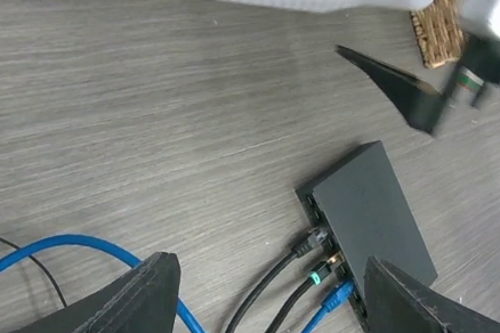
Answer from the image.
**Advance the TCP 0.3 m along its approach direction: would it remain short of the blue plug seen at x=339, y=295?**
Nope.

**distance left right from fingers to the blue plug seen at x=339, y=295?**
Right 0.056 m.

